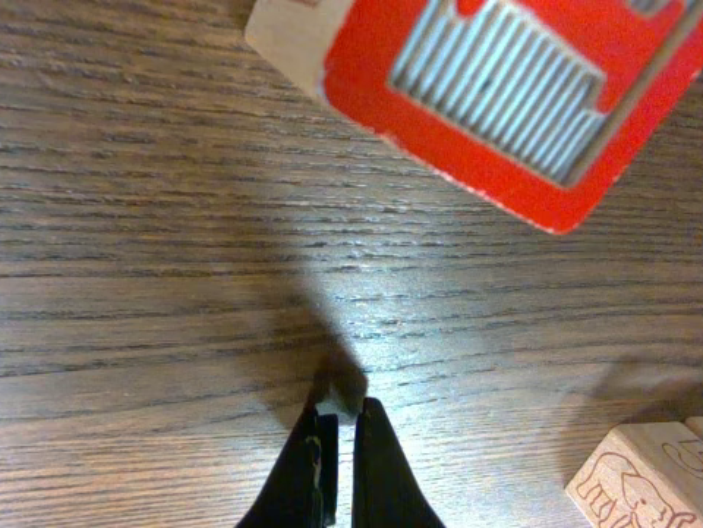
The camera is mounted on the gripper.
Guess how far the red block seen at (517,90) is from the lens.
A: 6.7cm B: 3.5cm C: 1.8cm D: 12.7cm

B

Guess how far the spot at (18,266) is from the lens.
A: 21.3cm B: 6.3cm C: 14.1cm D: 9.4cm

B

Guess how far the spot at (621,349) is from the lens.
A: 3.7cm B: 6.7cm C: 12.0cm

C

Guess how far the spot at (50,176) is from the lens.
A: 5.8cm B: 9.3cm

A

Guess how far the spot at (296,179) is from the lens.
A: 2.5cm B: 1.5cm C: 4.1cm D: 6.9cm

D

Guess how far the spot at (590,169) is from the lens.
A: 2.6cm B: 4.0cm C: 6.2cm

B

